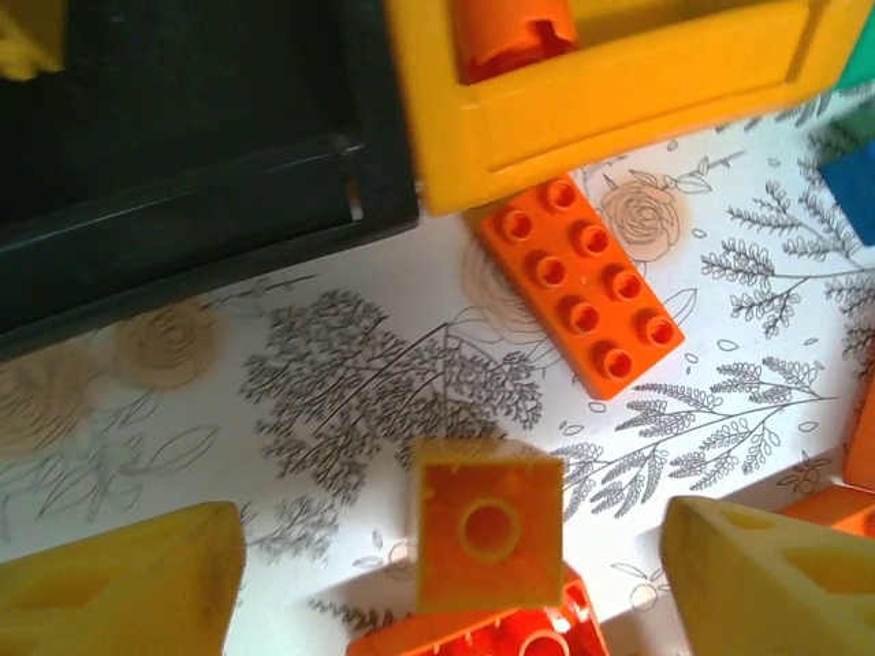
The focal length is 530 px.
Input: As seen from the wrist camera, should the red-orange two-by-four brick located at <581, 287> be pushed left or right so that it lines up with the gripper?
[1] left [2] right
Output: [1] left
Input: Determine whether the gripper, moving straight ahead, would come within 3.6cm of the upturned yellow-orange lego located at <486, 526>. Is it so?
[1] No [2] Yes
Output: [2] Yes
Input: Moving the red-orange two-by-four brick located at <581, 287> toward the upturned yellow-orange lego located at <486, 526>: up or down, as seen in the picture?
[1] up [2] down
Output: [2] down
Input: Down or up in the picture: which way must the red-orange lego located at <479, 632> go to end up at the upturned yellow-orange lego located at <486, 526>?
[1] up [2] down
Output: [1] up
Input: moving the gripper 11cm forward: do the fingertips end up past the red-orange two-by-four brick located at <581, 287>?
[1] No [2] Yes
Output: [2] Yes
